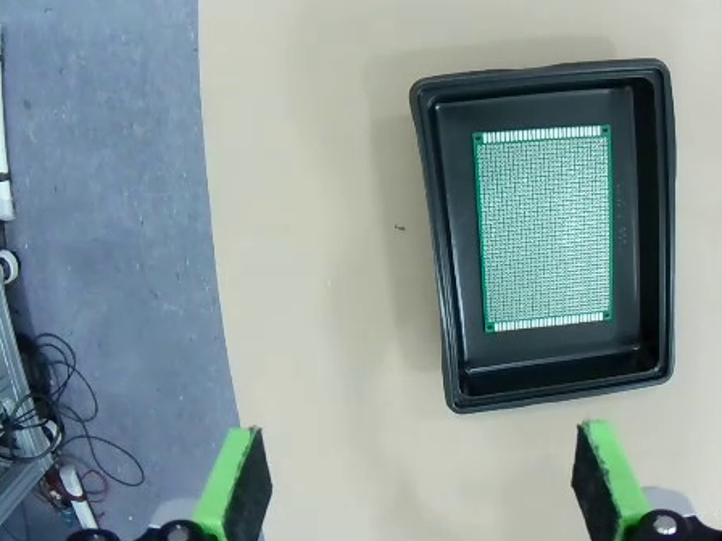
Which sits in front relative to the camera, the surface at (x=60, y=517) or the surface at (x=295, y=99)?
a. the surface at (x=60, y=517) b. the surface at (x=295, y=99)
b
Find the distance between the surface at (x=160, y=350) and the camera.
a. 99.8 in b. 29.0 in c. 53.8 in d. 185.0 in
c
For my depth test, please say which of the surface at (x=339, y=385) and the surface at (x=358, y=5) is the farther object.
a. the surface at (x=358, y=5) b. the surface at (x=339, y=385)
b
